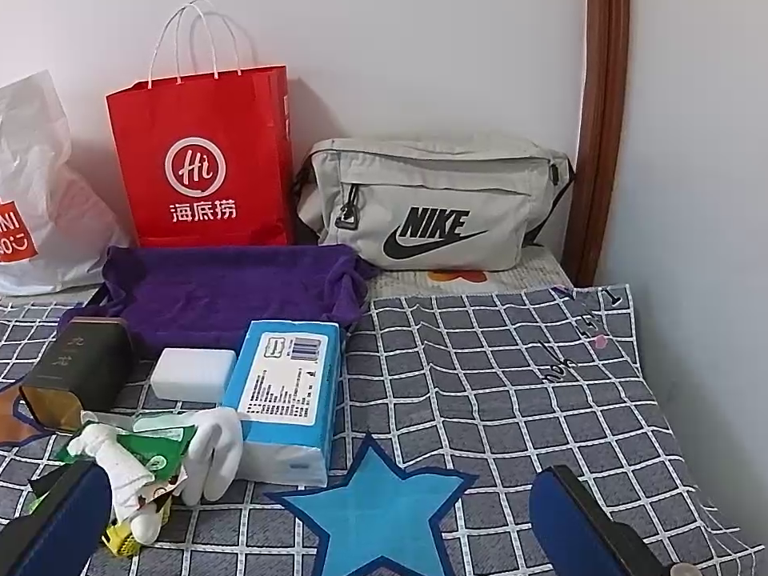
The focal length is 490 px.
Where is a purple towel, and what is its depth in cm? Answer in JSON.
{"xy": [174, 295], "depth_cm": 64.6}
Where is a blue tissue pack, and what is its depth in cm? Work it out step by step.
Pixel: (281, 389)
Edges: (224, 393), (334, 407)
Apparent size = sqrt((334 - 224)^2 + (407 - 393)^2) = 111 px
Real size ≈ 9.4 cm
Depth = focal length * real size / apparent size = 490 * 9.4 / 111 = 41.5 cm
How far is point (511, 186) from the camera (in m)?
0.625
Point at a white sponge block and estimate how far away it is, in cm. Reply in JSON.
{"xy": [188, 374], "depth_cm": 47.5}
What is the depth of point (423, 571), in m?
0.321
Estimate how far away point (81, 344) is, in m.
0.470
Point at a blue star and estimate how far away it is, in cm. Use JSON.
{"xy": [379, 519], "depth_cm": 36.0}
